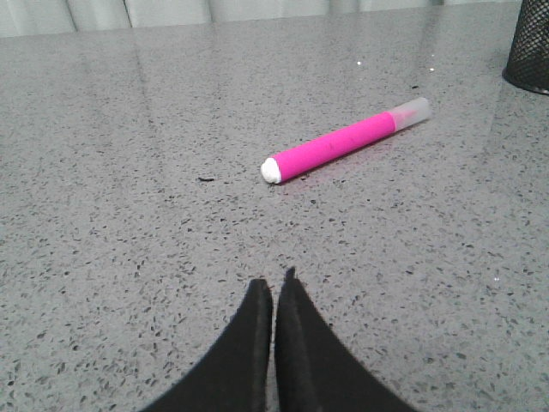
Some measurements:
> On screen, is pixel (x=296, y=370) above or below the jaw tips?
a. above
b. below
b
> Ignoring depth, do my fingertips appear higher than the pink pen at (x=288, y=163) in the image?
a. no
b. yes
a
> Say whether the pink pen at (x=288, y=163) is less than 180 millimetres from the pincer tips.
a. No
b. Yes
b
